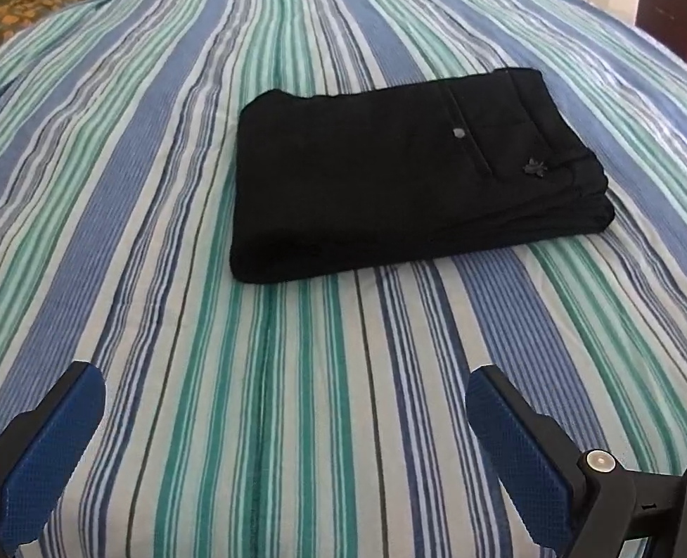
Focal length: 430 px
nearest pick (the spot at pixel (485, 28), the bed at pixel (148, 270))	the bed at pixel (148, 270)
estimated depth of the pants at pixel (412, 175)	321 millimeters
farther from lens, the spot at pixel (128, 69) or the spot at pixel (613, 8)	the spot at pixel (613, 8)
